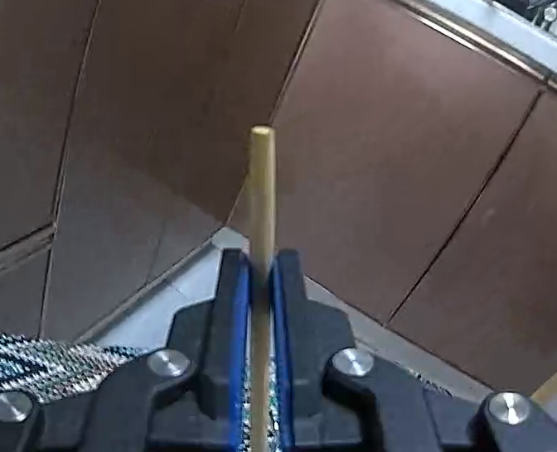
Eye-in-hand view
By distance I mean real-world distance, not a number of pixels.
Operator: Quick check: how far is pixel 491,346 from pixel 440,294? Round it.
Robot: Around 0.18 meters.
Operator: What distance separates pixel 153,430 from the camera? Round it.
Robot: Around 0.07 meters.
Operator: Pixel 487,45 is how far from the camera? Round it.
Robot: Around 0.81 meters.
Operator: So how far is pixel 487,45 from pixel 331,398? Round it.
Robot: Around 0.89 meters.
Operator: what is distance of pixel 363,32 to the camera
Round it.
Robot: Around 0.90 meters.
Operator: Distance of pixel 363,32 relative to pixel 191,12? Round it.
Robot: Around 0.45 meters.
